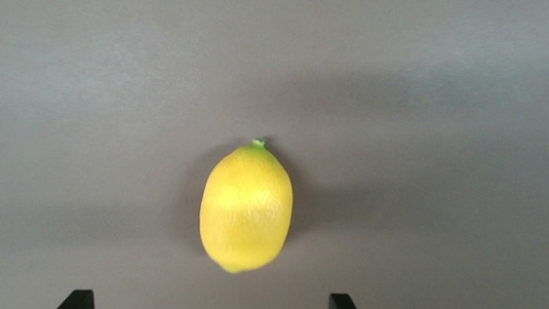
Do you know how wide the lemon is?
6.2 cm
